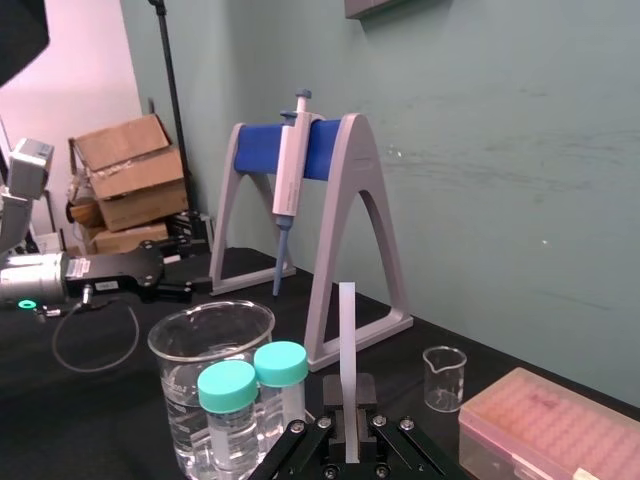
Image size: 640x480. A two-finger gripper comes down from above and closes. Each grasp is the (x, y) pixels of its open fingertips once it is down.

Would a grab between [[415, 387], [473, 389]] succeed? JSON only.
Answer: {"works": true}

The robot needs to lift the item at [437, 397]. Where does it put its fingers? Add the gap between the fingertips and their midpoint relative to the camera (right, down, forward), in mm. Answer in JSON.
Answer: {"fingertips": [[411, 380], [476, 388]], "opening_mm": 60, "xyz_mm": [114, 131, 374]}

